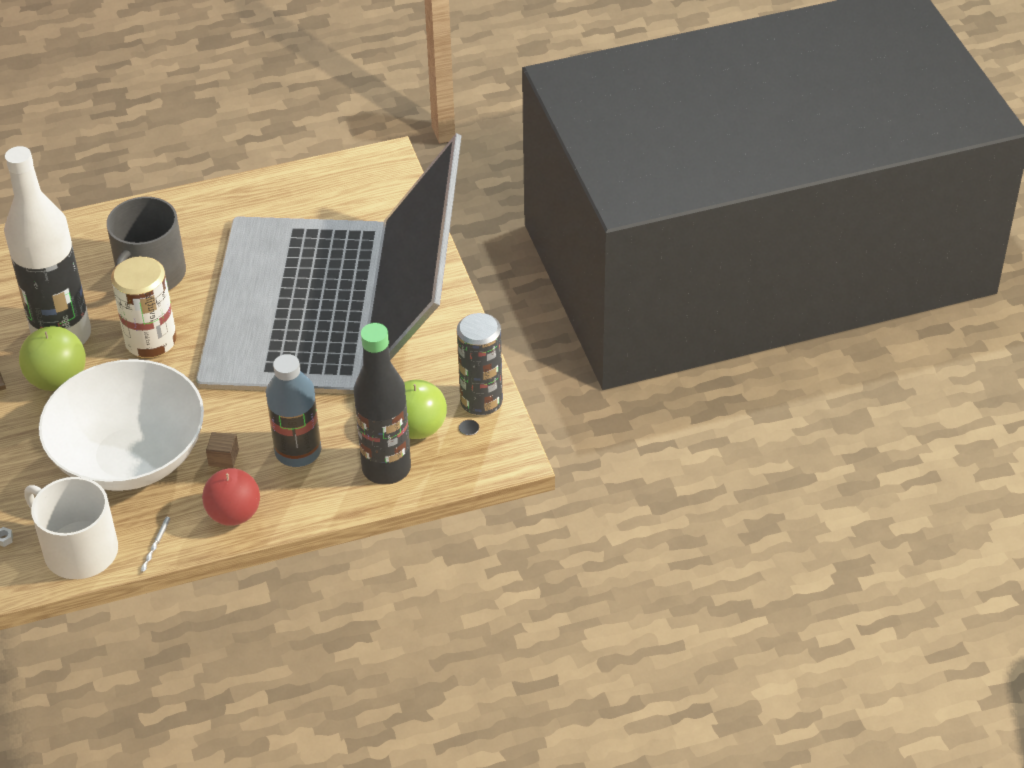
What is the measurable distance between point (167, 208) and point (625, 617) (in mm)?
1124

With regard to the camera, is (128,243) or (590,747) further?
(590,747)

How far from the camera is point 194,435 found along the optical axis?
8.413 ft

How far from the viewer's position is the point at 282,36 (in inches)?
178.26

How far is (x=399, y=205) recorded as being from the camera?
2819 millimetres

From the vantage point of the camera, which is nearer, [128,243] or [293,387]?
[293,387]

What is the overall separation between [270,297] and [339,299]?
9.0 centimetres

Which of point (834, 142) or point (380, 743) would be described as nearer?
point (380, 743)

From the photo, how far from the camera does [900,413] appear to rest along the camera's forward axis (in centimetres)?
376.8

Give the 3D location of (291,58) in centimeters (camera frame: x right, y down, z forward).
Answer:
(-46.4, -68.4, 447.7)

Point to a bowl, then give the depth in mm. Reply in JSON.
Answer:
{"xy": [122, 423], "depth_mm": 2622}

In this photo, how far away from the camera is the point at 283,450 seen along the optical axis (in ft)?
8.398

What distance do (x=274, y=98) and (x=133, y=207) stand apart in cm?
164.5

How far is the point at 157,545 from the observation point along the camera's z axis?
249.8 cm

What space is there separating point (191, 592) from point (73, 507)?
104.3 cm

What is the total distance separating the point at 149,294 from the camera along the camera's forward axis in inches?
103.29

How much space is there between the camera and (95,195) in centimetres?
419.4

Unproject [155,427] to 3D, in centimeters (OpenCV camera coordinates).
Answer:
(-43.8, 5.3, 261.7)
